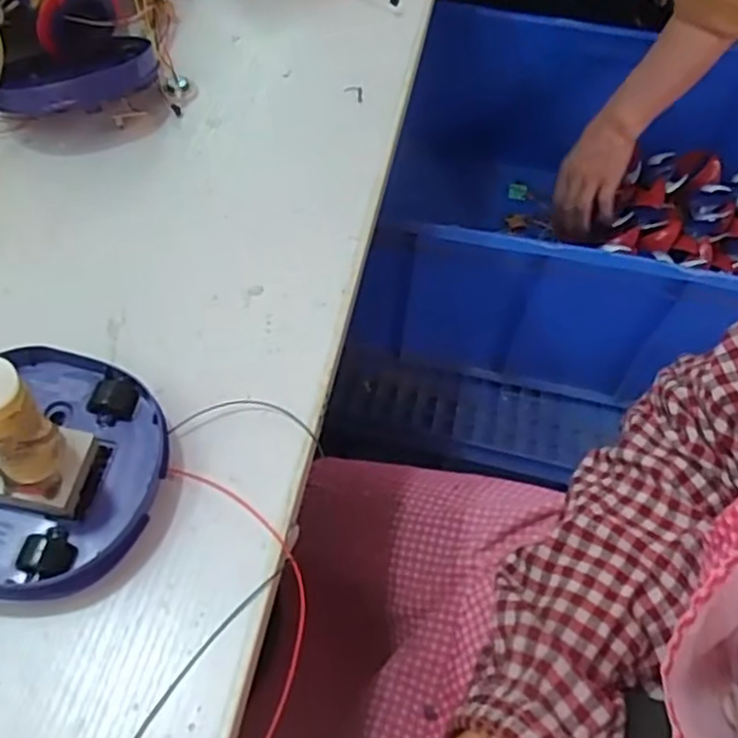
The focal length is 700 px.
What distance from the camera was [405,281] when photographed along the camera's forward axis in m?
0.684

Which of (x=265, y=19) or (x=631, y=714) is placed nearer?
(x=631, y=714)

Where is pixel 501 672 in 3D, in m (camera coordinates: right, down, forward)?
(0.057, 0.130, 0.328)

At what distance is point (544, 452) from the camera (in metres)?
0.765

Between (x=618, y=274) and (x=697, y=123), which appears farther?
(x=697, y=123)

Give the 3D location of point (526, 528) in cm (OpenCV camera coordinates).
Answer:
(10.5, 10.3, 49.0)

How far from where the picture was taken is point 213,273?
1.296ft

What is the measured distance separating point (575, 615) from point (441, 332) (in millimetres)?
442

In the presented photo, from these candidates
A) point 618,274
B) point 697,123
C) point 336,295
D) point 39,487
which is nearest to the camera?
point 39,487

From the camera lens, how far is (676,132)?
0.879m

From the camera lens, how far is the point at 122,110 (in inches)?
18.00

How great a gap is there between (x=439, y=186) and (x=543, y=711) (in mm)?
723

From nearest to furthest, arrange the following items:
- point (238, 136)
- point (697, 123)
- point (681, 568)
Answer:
point (681, 568) < point (238, 136) < point (697, 123)

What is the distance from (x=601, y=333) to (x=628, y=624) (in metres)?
0.428

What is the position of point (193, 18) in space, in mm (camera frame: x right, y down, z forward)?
(-141, -282, 526)

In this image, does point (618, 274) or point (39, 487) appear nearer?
point (39, 487)

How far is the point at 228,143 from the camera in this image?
45.9cm

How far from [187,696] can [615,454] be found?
9.32 inches

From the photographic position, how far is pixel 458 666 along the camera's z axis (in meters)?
0.468

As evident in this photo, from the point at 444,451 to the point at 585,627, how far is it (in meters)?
0.435

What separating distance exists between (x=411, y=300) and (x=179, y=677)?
0.472m

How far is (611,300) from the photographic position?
2.184ft

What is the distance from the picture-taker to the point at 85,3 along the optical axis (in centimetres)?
43.9
